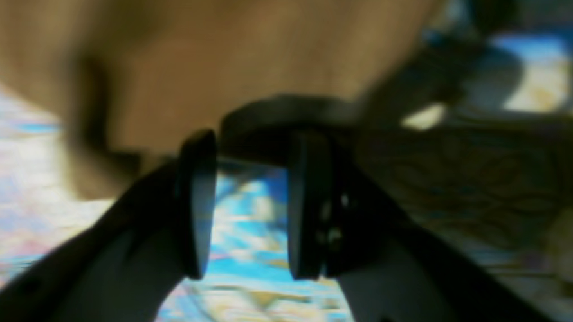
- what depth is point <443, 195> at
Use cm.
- That's 11.2cm.
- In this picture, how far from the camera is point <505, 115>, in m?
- It's about 0.095m away.
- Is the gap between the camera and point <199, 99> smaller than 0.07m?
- no
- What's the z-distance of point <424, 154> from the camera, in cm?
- It's about 10.8cm away.
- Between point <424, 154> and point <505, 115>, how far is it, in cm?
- approx 2.3cm
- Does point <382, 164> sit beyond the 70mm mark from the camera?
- yes
